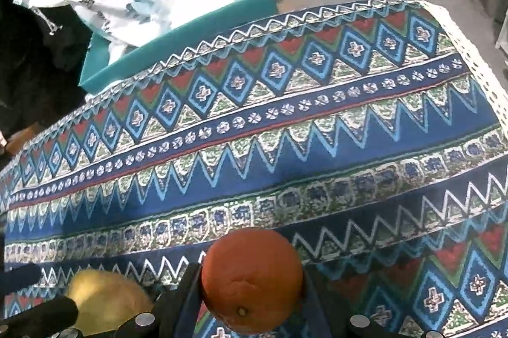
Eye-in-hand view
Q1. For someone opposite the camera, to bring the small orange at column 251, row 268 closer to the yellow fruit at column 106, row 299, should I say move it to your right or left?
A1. right

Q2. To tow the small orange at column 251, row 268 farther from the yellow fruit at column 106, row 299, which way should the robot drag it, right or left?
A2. right

